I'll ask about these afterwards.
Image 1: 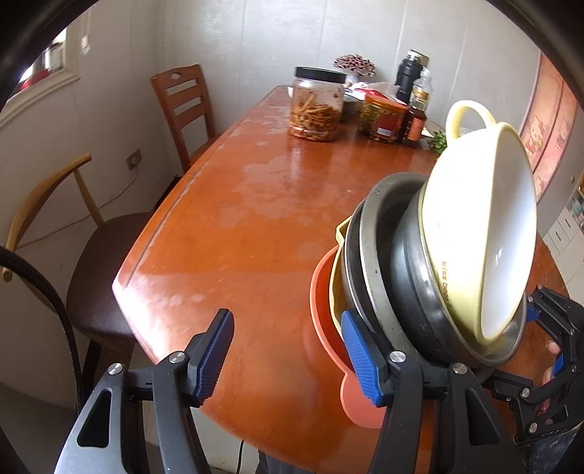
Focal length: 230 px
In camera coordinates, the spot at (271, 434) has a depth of 0.104 m.
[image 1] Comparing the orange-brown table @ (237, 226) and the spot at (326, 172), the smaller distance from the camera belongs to the orange-brown table @ (237, 226).
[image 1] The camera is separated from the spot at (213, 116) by 1.071 m.
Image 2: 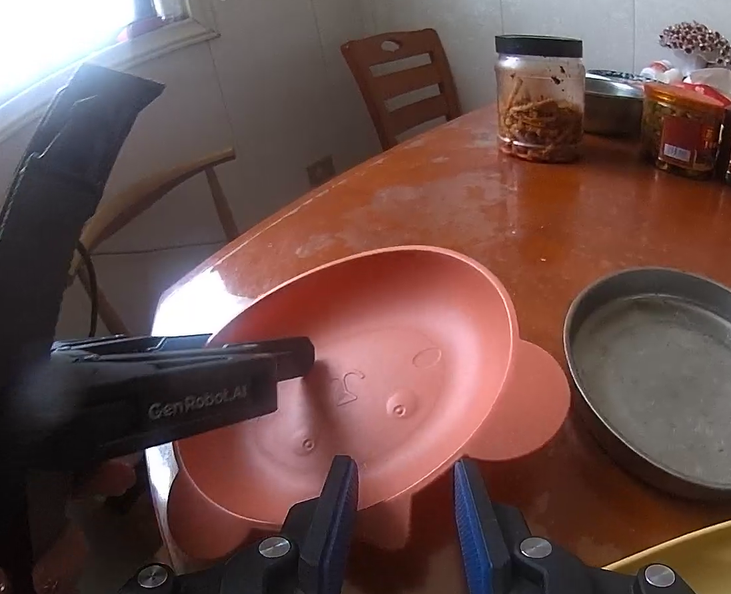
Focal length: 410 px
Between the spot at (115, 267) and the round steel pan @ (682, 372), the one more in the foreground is the round steel pan @ (682, 372).
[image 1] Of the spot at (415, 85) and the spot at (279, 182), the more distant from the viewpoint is the spot at (415, 85).
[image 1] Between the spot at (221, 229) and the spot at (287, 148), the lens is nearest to the spot at (221, 229).
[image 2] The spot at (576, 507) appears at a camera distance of 0.125 m.
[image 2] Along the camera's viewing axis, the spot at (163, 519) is 0.155 m out.
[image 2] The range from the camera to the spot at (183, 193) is 0.919 m.
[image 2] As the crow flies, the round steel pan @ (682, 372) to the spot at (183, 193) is 1.014 m.
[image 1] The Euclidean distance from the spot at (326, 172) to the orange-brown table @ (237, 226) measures 0.159 m.
